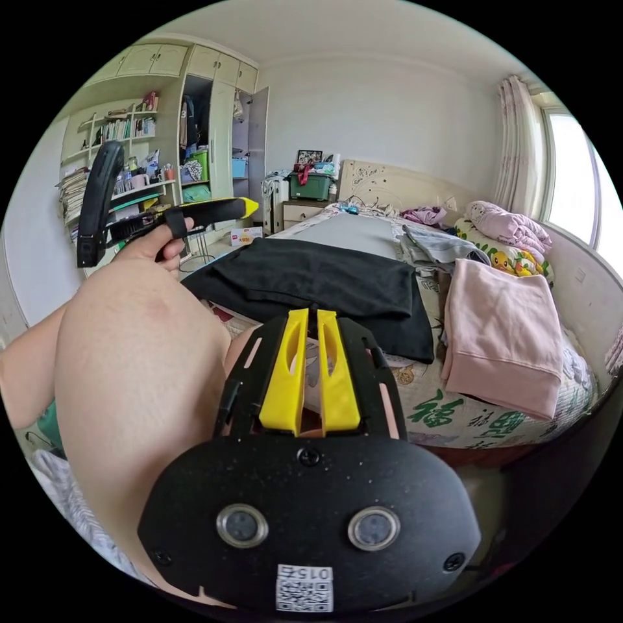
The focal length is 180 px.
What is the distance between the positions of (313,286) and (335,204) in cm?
216.5

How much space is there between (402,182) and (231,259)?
9.045ft

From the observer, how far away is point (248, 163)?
2.497 metres

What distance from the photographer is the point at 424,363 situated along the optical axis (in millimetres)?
337

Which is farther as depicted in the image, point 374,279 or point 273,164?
point 273,164

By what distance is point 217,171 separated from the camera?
6.526ft

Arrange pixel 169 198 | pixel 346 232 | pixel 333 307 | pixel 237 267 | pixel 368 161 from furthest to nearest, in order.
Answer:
pixel 368 161 > pixel 169 198 > pixel 346 232 > pixel 237 267 > pixel 333 307

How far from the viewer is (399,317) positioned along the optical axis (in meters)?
0.377

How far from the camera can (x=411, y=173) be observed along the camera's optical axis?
1925mm

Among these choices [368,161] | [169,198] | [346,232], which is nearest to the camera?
[346,232]

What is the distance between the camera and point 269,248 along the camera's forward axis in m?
0.596

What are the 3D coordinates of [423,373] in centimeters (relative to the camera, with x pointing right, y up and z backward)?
(23.8, -12.3, -33.8)

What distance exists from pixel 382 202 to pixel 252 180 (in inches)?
89.82

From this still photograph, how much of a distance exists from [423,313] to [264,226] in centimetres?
273.8

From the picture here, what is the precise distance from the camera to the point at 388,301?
15.72 inches

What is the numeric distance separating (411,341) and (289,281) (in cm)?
30.2

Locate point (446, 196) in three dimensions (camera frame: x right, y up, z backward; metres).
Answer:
(1.937, 1.714, -1.886)

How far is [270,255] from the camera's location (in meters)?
0.535

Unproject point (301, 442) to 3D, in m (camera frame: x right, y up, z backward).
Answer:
(-0.003, -0.040, -0.049)

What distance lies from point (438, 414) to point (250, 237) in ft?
8.765

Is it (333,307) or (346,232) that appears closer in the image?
(333,307)

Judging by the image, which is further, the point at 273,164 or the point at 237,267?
the point at 273,164

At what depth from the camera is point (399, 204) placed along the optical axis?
216.4 centimetres
